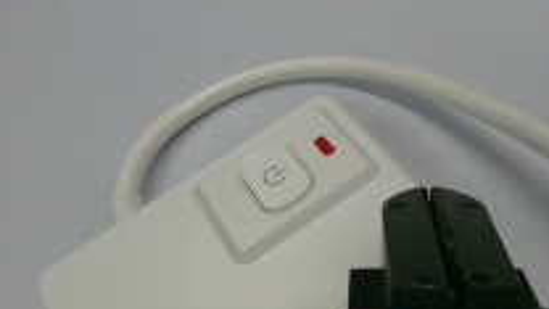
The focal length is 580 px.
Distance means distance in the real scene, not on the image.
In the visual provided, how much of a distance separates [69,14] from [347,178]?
7.06 inches

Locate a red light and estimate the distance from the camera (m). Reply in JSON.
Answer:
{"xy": [325, 143], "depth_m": 0.138}

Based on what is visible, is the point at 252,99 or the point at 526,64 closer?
the point at 526,64

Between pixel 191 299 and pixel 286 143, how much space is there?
4.3 cm

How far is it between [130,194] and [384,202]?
0.09 m

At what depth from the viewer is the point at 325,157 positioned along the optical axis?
13.6cm

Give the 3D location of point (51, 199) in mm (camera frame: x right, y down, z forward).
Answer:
(-70, 15, 198)

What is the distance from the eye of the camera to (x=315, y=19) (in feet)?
0.70

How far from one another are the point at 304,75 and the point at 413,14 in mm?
45

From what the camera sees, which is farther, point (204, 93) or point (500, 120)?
point (204, 93)

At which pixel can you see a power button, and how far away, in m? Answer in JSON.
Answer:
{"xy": [275, 180], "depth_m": 0.135}

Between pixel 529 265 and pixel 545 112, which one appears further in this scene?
pixel 545 112

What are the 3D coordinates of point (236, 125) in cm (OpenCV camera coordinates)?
(-1.1, -0.9, 19.1)

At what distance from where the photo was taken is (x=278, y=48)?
209 mm

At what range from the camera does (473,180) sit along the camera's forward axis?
15.0 centimetres

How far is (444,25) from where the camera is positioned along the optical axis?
7.48 inches

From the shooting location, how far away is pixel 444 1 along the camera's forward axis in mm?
197

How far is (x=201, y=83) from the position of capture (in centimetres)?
21.0

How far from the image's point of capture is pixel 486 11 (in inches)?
7.37
